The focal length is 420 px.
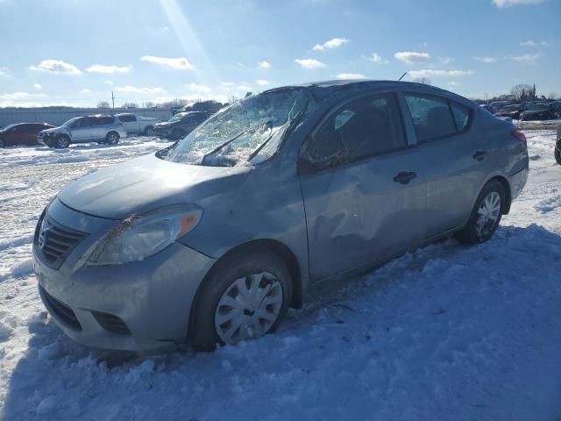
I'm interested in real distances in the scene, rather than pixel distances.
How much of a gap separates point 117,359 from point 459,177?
319cm

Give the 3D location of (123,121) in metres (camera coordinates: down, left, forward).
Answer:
(-5.99, 10.59, 28.22)

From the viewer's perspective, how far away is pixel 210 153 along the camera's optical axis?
323 centimetres

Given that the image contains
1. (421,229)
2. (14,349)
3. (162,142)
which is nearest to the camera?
(14,349)

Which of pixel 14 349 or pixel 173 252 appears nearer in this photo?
pixel 173 252

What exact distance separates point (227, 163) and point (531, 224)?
12.1 ft

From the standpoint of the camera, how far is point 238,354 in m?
2.58

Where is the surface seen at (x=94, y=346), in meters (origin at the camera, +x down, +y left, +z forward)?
(0.80, 1.10, 2.46)

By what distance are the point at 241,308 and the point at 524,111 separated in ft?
121

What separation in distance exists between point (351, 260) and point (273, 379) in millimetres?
1157

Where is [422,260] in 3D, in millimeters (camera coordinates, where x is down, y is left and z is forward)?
(481, -1382, 4066)

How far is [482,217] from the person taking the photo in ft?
14.0

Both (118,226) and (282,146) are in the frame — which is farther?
(282,146)

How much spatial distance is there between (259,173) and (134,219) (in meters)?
0.84

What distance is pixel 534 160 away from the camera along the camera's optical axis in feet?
34.8

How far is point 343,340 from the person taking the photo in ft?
9.01

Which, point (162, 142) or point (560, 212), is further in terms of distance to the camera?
point (162, 142)

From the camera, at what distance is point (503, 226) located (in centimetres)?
495

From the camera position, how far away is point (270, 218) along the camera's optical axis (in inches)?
105

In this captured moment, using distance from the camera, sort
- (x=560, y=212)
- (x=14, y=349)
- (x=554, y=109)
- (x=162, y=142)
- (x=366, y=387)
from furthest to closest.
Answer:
(x=554, y=109) > (x=162, y=142) > (x=560, y=212) > (x=14, y=349) > (x=366, y=387)

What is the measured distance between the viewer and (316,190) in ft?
9.43

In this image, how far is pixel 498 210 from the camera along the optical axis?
4.48 metres

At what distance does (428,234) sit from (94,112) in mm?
55588
